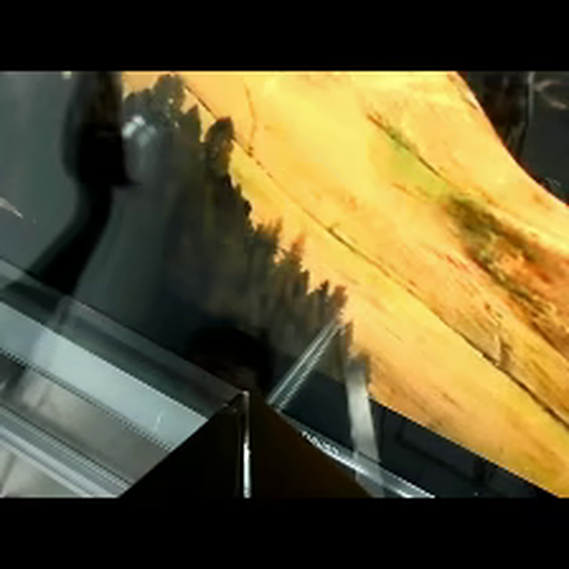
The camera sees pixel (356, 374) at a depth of 0.381 m.
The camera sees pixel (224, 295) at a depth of 0.400 m.
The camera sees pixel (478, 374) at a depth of 0.351 m.
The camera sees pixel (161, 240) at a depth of 0.405 m.
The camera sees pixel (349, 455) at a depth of 0.405 m.
